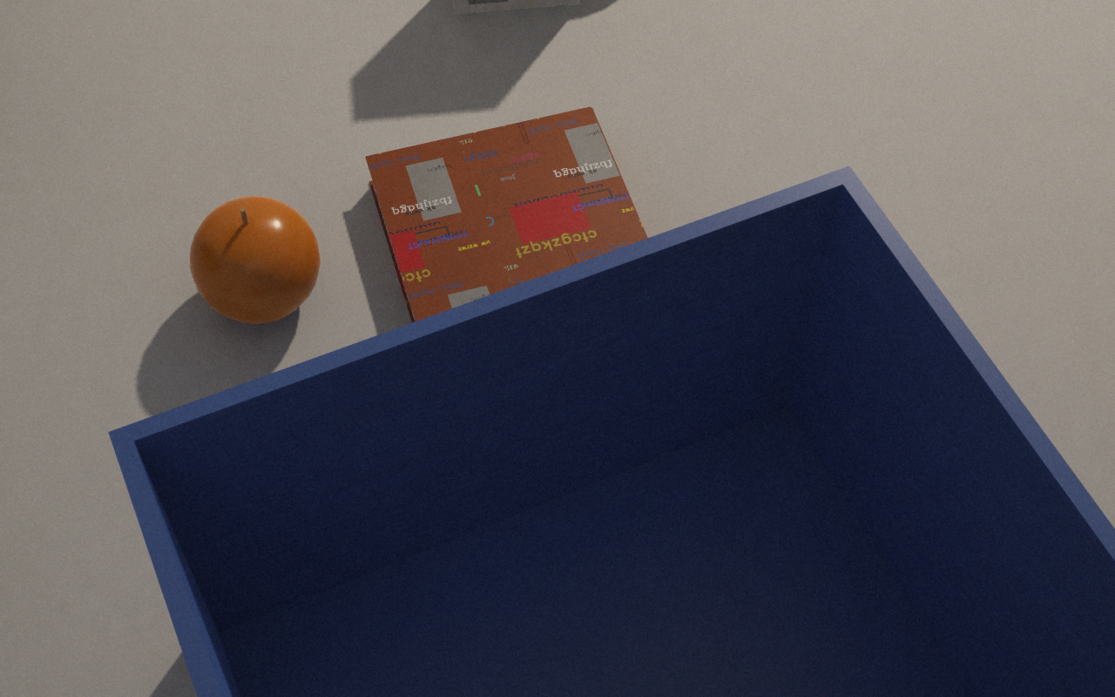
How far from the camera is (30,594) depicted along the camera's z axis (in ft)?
2.237

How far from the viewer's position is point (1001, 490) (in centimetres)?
56.4

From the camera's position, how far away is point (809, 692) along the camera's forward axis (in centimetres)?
65.6

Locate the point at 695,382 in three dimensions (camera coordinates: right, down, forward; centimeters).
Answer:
(6.1, 1.5, 67.6)

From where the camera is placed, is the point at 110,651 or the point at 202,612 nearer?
the point at 202,612

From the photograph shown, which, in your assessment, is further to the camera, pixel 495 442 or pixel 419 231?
pixel 419 231

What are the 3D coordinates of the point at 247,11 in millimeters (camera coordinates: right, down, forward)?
(-181, -197, 888)

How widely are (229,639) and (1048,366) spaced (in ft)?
1.361

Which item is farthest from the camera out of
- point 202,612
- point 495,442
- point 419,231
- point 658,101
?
point 658,101

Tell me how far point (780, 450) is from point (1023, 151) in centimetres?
24.3

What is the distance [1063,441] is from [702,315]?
216 mm

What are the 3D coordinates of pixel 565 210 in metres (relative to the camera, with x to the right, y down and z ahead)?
(0.004, -0.071, 0.780)

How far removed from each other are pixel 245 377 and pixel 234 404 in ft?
0.694

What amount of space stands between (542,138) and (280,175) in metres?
0.143

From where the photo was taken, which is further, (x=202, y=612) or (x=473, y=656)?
(x=473, y=656)

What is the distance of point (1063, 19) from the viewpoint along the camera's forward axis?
89.0 centimetres

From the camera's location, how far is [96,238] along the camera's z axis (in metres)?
0.794

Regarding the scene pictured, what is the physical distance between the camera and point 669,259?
0.587 m

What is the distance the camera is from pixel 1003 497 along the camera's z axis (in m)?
0.564

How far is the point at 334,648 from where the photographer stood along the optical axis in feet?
2.183

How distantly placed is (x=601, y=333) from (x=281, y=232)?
0.198 meters

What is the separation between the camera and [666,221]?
80.4 centimetres

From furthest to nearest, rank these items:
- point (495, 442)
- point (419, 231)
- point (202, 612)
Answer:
point (419, 231), point (495, 442), point (202, 612)
